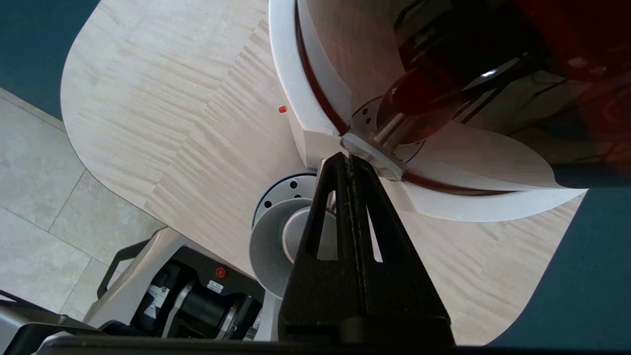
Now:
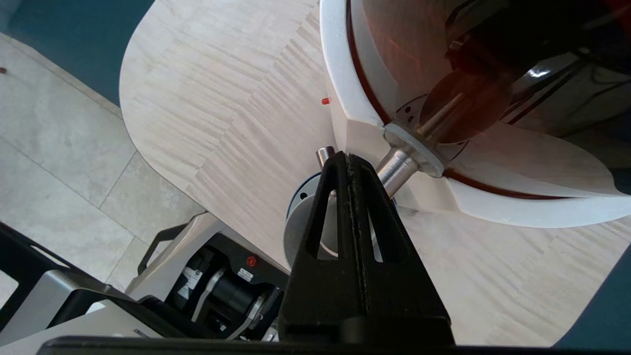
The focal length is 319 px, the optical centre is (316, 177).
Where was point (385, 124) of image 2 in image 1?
[342, 134]
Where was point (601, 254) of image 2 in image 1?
[547, 235]
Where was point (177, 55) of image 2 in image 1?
[124, 66]
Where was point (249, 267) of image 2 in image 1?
[219, 279]
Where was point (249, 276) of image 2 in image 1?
[219, 287]
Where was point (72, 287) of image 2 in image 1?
[20, 322]
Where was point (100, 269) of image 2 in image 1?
[53, 297]
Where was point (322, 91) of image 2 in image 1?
[279, 98]
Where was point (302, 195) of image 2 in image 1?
[267, 204]
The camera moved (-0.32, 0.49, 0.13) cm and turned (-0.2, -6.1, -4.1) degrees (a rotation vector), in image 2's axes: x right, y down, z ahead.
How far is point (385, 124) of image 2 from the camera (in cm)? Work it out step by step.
Match in image 1: (342, 134)
Lens distortion: small
Corrected for the turn = (342, 134) rotated by (0.2, 6.1, 4.1) degrees = (380, 135)
Disparity in y = 135 - 124 = 11 px
Pixels from centre = 135 - 177 = -42 px
Depth = (focal length * move down - pixels from centre * move ahead) / disparity = (319 * 0.49 - (-42) * 0.13) / 11 = (156.31 - (-5.46)) / 11 = 161.77 / 11 = 14.7 cm
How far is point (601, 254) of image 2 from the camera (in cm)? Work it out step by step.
Match in image 1: (547, 235)
Lens distortion: small
Corrected for the turn = (547, 235) rotated by (0.2, 6.1, 4.1) degrees = (598, 258)
Disparity in y = 258 - 254 = 4 px, too small to triangulate
Depth by eye: about 36.0 cm
